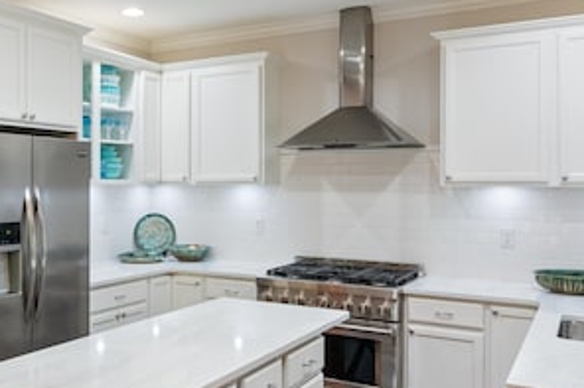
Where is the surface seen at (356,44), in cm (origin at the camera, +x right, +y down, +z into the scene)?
(41, -103, 464)

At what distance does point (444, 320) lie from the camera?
405cm

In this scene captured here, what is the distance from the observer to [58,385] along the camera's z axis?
181 cm

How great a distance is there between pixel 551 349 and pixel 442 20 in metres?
2.62

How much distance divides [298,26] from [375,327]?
229cm

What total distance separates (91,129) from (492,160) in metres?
2.57

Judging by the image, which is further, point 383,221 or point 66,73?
point 383,221

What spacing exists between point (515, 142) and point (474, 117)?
0.90 ft

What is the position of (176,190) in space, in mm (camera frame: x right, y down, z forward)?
(-973, -32, 5387)

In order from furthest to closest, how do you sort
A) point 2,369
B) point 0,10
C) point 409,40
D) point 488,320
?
point 409,40, point 488,320, point 0,10, point 2,369

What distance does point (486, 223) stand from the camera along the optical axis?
14.8 feet

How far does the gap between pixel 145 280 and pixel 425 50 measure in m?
2.47

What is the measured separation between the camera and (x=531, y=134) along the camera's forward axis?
4.12 m

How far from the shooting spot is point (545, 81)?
13.4ft

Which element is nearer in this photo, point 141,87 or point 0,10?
point 0,10

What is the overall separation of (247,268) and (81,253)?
1.47 metres

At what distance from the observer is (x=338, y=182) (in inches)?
192

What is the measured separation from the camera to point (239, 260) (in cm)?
516

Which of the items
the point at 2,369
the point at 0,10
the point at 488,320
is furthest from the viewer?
the point at 488,320

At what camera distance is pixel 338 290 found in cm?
415

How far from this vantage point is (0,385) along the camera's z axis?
5.80 ft

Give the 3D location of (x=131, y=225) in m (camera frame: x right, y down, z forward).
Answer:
(-1.32, 0.26, 5.22)
